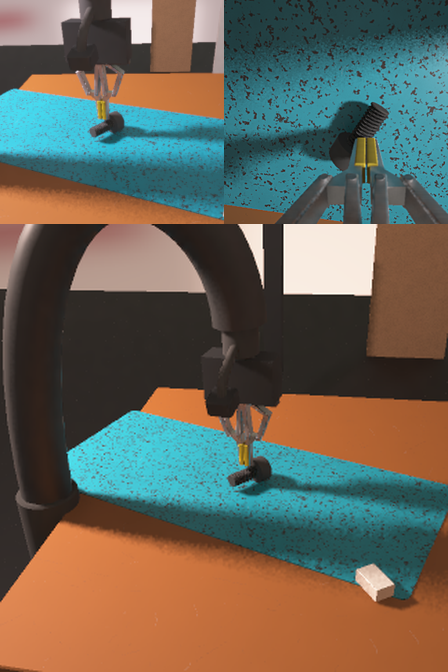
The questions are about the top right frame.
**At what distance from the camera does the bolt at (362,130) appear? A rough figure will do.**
14 cm

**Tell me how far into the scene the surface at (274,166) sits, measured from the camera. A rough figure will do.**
20 cm

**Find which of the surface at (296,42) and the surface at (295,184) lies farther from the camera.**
the surface at (295,184)

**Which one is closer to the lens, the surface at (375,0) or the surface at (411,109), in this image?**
the surface at (375,0)

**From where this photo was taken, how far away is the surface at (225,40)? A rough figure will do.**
17 cm

